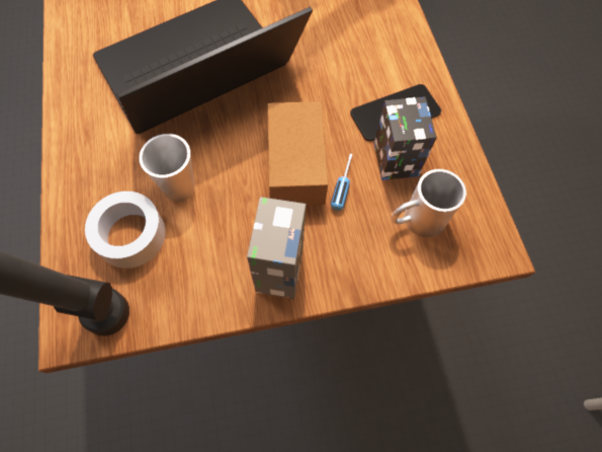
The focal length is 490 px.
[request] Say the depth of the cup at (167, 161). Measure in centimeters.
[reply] approximately 80.0 cm
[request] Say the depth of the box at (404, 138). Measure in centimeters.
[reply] approximately 73.6 cm
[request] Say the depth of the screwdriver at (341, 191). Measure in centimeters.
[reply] approximately 80.9 cm
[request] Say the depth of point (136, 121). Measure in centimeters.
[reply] approximately 79.9 cm
